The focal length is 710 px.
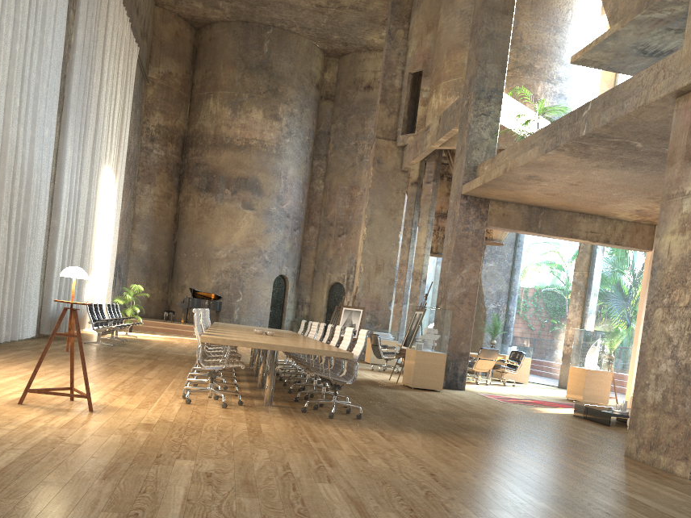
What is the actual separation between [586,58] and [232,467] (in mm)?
10834

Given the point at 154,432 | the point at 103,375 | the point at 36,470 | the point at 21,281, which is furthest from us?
the point at 21,281

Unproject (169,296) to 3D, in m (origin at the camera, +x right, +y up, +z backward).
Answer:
(-6.93, -1.49, -28.02)

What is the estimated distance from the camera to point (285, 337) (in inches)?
392

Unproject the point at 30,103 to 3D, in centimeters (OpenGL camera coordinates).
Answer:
(-519, 252, -1222)

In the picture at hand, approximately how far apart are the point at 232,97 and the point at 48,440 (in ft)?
77.6

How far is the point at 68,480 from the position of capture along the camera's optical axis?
3.89 m

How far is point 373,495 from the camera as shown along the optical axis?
4371 millimetres

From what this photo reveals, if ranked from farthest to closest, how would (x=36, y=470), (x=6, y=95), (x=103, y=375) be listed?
1. (x=6, y=95)
2. (x=103, y=375)
3. (x=36, y=470)

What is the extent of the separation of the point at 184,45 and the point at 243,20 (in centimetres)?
251

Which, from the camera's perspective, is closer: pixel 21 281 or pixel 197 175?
pixel 21 281

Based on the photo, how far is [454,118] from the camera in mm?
16593

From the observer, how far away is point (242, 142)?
1068 inches

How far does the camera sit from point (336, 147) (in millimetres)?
29078

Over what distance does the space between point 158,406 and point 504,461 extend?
3476 millimetres

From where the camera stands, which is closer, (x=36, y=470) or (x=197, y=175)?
(x=36, y=470)

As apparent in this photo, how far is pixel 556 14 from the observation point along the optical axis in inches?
701

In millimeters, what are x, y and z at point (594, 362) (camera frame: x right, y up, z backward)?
(11659, -4825, -32747)

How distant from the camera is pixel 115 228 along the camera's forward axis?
21684mm

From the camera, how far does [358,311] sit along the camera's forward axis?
1919 cm

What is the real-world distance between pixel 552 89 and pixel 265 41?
1318 centimetres

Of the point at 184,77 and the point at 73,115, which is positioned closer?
the point at 73,115

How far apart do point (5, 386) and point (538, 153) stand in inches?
309
